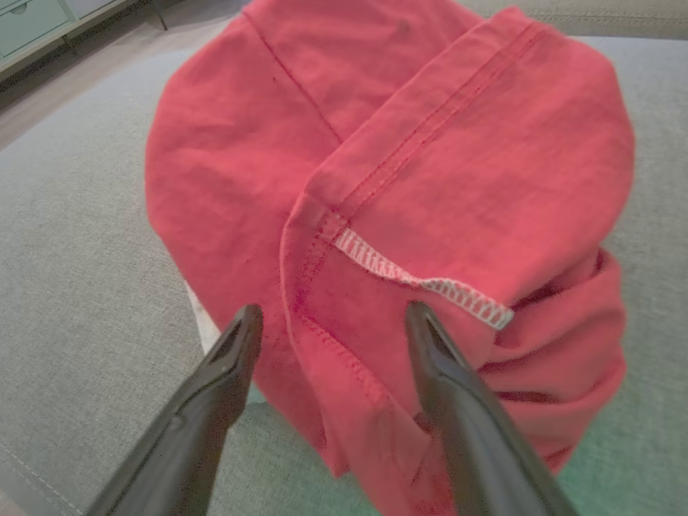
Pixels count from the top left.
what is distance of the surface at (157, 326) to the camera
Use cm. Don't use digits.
Nineteen centimetres.
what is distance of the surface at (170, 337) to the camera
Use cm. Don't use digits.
Eighteen centimetres.
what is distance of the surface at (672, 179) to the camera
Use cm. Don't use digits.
Eighteen centimetres.
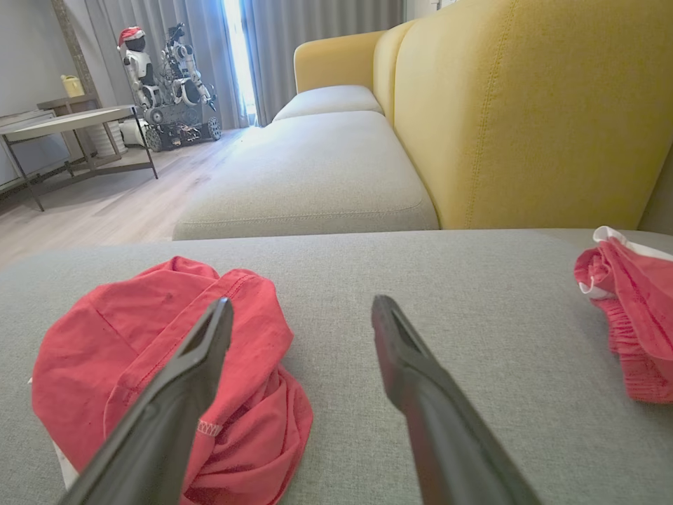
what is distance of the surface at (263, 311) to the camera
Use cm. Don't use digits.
Twenty-four centimetres.
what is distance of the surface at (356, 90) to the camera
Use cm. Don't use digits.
Two hundred twenty-nine centimetres.
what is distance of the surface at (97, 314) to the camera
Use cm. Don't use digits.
Twenty centimetres.
